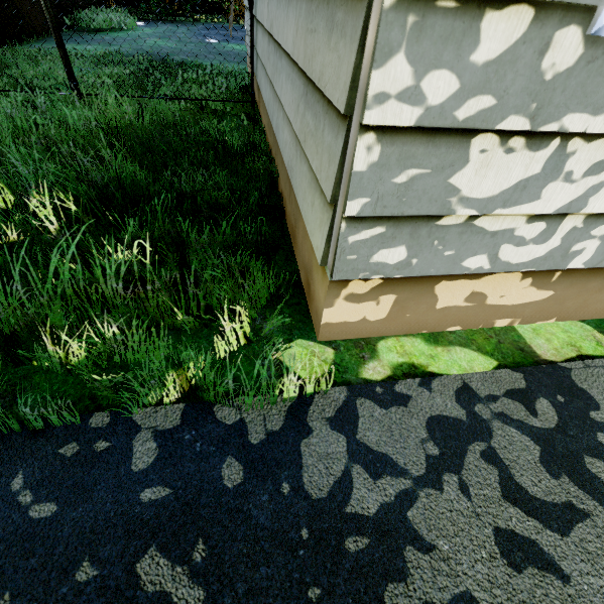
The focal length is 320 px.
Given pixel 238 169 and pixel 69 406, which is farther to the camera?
pixel 238 169

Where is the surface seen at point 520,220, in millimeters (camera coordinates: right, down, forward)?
(746, -279, 1106)

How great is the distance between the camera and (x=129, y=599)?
0.77 m

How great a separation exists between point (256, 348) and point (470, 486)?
88 cm

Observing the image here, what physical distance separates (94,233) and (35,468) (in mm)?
1036

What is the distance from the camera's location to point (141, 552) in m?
0.83

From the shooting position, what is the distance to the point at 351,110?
2.72 feet

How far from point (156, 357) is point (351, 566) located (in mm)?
915

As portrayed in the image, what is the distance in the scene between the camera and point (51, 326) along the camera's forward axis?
3.99 feet

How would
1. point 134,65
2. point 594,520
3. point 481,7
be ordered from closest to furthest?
1. point 481,7
2. point 594,520
3. point 134,65

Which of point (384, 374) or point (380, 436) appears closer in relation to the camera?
point (380, 436)

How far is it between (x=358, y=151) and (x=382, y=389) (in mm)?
837

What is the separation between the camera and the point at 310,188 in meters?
1.30

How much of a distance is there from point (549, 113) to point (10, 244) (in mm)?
2121

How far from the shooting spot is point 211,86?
4.24 metres

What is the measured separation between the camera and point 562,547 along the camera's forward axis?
3.04 feet

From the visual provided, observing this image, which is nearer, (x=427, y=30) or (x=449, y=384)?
(x=427, y=30)

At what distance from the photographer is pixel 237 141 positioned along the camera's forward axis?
2.46 meters

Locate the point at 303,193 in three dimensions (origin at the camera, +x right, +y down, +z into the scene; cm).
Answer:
(0, -48, 142)

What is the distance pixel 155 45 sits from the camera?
6.16m

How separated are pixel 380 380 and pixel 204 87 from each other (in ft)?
14.5

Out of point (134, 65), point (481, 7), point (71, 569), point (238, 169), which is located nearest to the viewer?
point (481, 7)

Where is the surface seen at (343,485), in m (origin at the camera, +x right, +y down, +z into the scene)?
(0.13, 0.56, 0.99)
